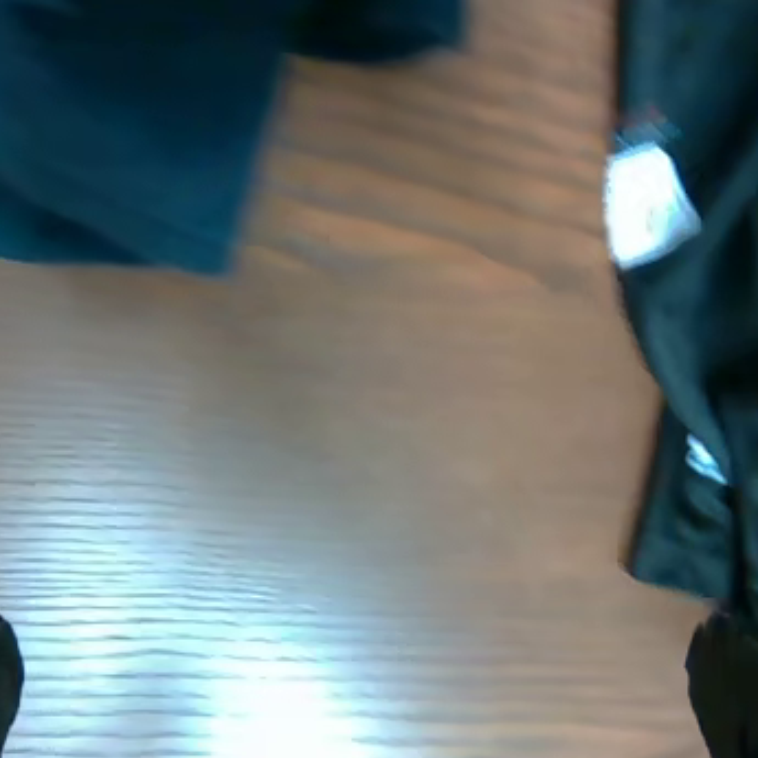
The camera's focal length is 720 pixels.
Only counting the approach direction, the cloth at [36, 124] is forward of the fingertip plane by 12.8 cm.
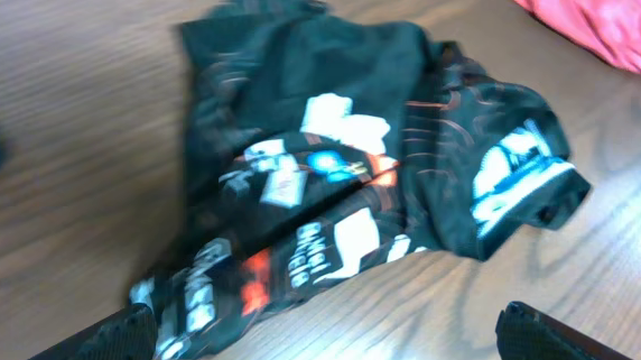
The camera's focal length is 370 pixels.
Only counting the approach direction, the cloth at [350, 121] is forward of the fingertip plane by 17.4 cm.
